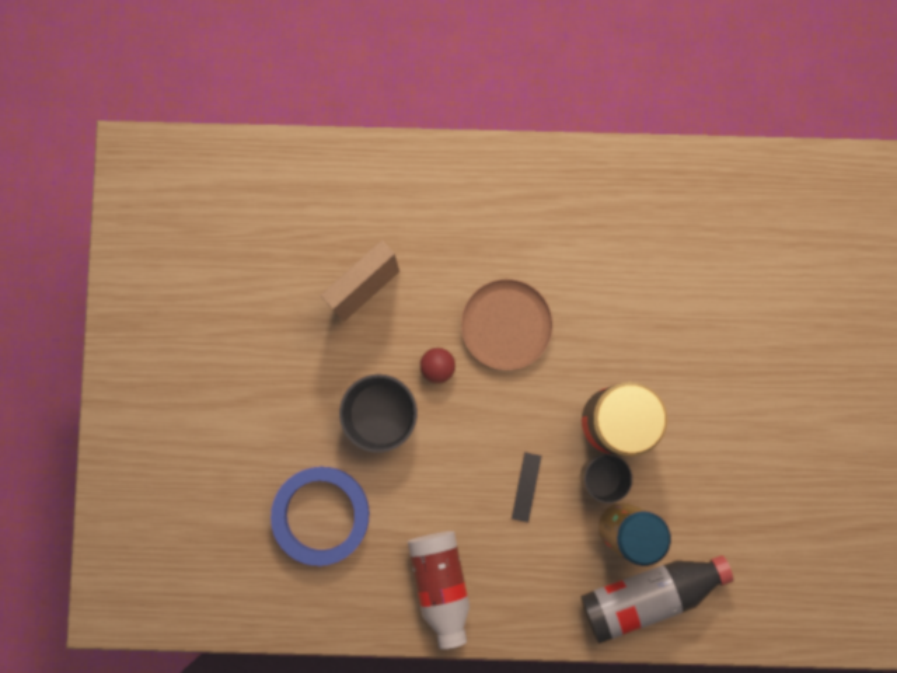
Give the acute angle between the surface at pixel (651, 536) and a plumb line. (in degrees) About 90 deg
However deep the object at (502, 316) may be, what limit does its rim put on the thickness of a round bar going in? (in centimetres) About 10cm
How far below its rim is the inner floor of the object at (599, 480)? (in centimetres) About 6cm
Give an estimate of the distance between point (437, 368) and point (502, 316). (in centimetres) About 10cm
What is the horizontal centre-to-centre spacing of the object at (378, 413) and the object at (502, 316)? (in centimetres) About 17cm
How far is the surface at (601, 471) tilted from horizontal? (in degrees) About 0 deg
